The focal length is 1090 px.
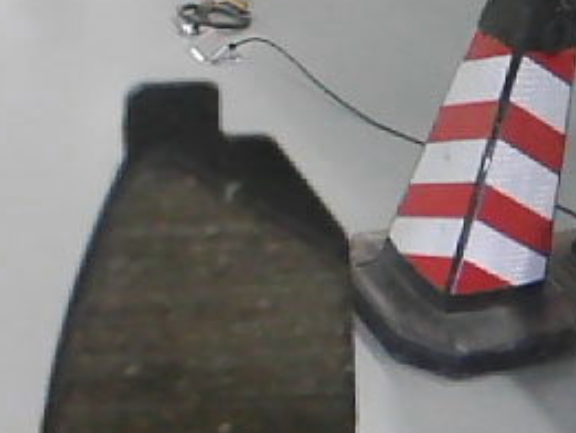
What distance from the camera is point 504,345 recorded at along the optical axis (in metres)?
1.776

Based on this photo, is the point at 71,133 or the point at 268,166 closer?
the point at 268,166

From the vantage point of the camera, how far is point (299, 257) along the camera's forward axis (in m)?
0.114

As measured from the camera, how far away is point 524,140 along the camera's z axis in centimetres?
171.4

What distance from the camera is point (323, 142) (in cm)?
244.1

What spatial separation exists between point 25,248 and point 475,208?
2.579 feet

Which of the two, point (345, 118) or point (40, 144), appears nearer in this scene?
point (40, 144)

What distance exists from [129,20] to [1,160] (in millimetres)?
830

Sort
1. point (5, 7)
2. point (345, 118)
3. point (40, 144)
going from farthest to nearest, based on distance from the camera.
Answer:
point (5, 7), point (345, 118), point (40, 144)

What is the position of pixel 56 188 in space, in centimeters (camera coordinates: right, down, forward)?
(-45.6, -5.5, 211.6)

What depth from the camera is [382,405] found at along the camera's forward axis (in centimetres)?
169.6

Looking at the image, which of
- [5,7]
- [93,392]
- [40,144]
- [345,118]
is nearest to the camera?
[93,392]

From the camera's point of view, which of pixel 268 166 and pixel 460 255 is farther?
pixel 460 255

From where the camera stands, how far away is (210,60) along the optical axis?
273.0 centimetres

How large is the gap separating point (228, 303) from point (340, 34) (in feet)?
9.607

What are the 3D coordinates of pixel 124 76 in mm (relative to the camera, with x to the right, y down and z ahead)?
(-389, -334, 2589)

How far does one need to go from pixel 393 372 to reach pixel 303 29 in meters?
1.442

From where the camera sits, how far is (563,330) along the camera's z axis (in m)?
1.834

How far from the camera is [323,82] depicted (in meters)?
2.716

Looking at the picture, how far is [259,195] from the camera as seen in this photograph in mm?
115

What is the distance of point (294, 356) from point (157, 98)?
1.35 inches

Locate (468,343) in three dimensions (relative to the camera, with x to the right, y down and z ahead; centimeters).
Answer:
(28.8, 20.4, 176.5)

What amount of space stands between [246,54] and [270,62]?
79mm
